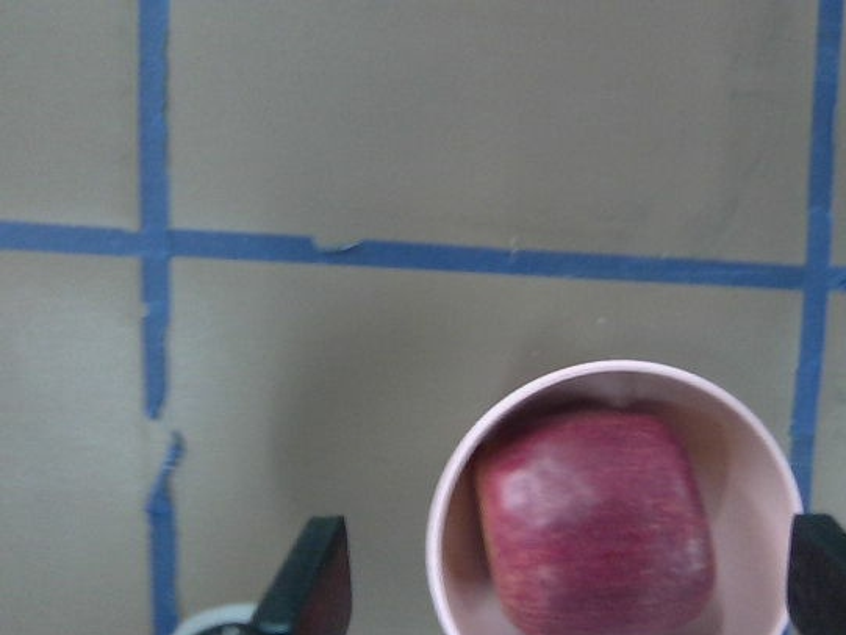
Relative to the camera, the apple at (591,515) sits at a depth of 8.5 inches.
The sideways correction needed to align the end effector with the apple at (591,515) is 0.4 inches right.
